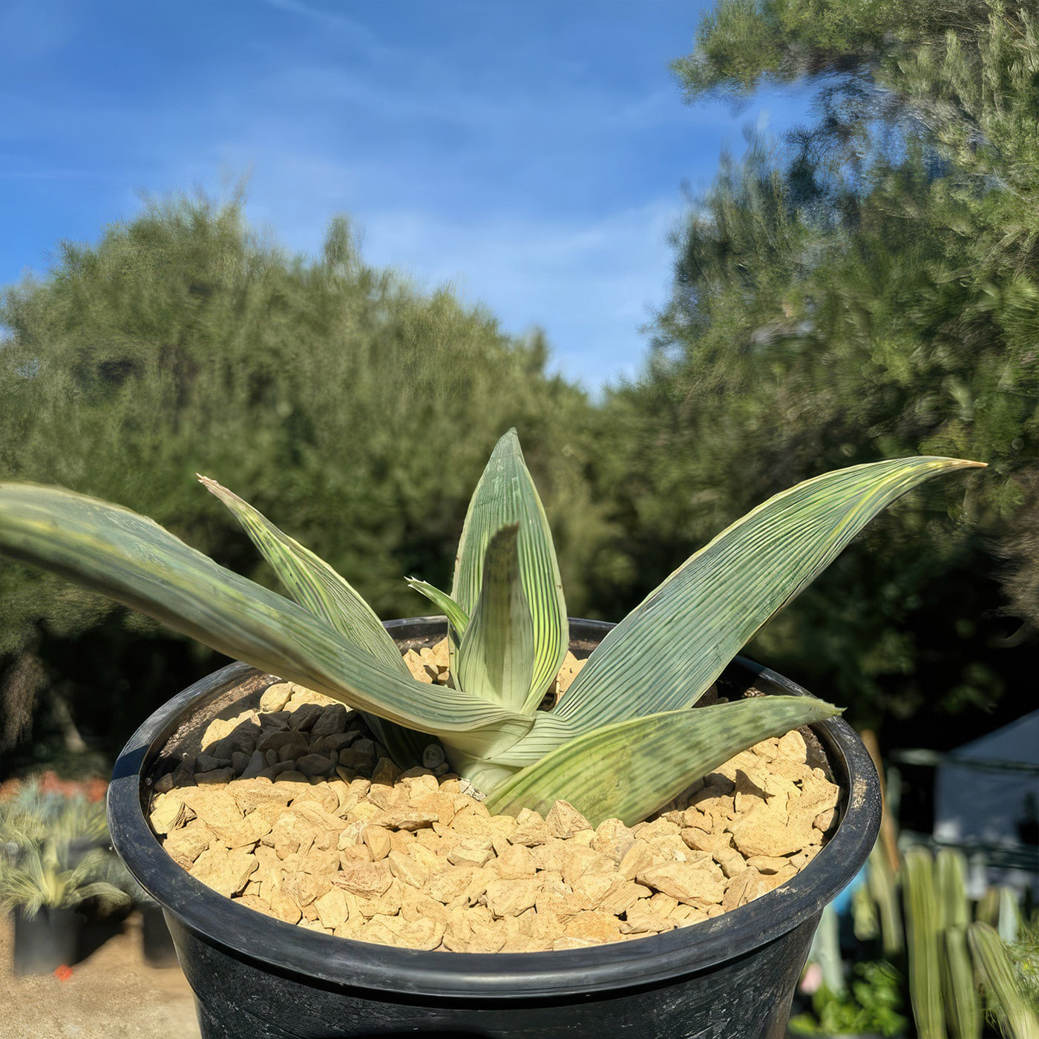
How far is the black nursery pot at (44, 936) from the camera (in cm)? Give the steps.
Endpoints: (42, 906), (42, 974)
Physical size ~ 13.3 cm
Size in the image = 974 - 906 = 68 px
Focal length ~ 820 px
Depth = focal length * physical size / size in the image = 820 * 13.3 / 68 = 160.4 cm
